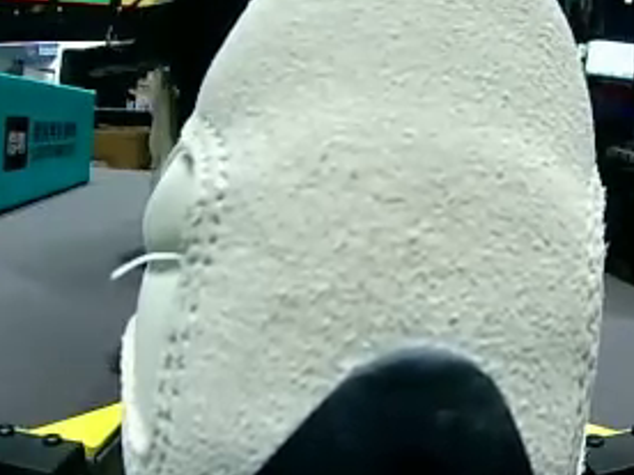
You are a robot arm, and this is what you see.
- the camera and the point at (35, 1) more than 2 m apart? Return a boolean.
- true
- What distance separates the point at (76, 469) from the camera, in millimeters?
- about 69 mm
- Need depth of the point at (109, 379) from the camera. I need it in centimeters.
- about 17.1 cm
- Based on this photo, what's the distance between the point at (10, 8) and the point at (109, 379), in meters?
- about 5.774 m
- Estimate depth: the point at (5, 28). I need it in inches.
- about 164.9 in
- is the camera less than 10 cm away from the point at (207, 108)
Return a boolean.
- true
